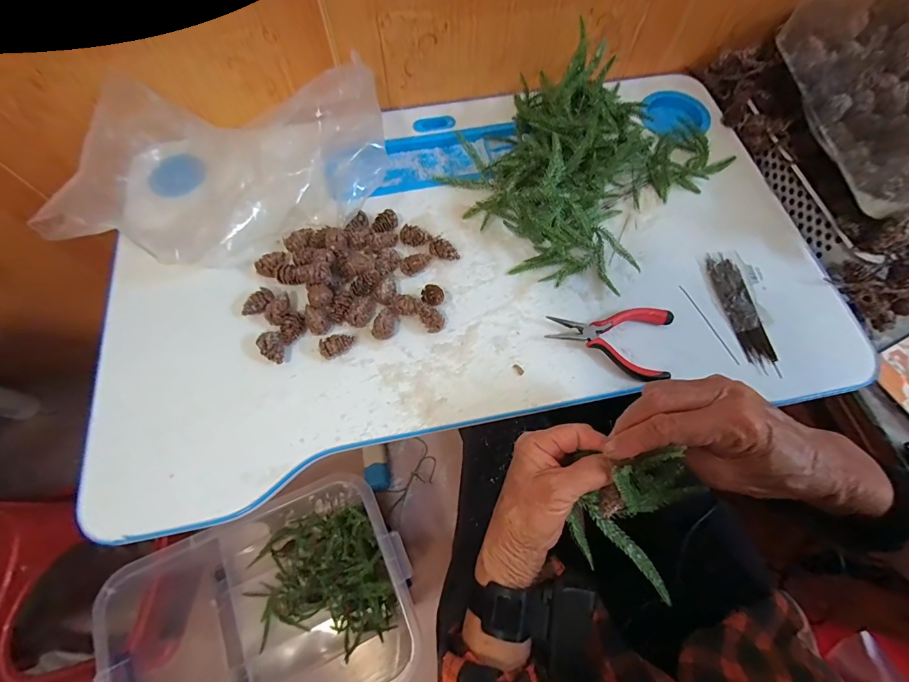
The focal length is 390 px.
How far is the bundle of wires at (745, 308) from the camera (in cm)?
42.7
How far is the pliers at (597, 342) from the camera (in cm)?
41.0
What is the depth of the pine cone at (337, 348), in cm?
39.9
